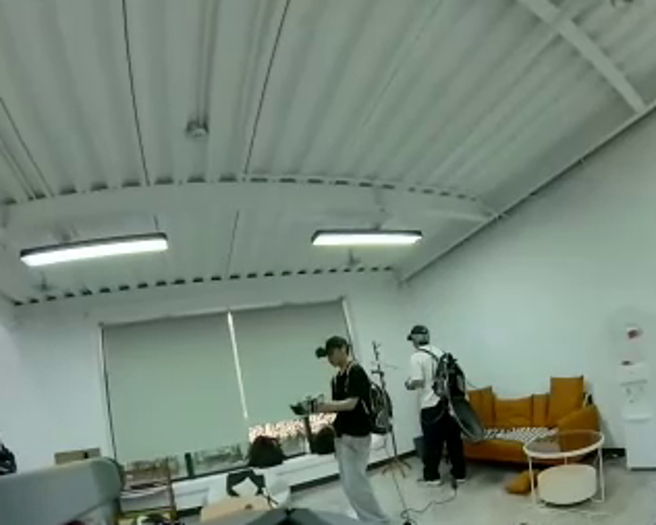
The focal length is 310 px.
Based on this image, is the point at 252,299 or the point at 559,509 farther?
the point at 252,299

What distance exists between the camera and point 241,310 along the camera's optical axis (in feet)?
12.917

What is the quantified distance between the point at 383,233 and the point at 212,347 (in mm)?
2430

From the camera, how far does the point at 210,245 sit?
3.017 m

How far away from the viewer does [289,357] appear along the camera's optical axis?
3.907m

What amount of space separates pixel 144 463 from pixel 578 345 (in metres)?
4.746

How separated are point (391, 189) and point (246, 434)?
10.347ft

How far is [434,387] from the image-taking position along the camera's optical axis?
8.928 feet

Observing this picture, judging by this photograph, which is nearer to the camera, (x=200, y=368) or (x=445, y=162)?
(x=445, y=162)

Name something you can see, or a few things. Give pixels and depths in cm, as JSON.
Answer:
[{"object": "orange sofa", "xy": [536, 418], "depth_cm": 250.3}]

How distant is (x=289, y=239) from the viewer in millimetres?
3304

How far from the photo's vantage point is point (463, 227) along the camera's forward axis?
11.821 feet

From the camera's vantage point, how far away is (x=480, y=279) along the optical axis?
3.545m

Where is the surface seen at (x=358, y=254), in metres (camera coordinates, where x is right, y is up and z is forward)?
(0.383, 0.110, 4.075)

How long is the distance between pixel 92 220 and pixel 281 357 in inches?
105.80

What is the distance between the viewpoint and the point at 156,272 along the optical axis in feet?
10.412

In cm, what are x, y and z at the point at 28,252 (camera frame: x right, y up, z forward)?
(-203.0, 21.7, 165.6)

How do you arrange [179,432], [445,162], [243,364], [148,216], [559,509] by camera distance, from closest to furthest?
[559,509], [148,216], [445,162], [179,432], [243,364]
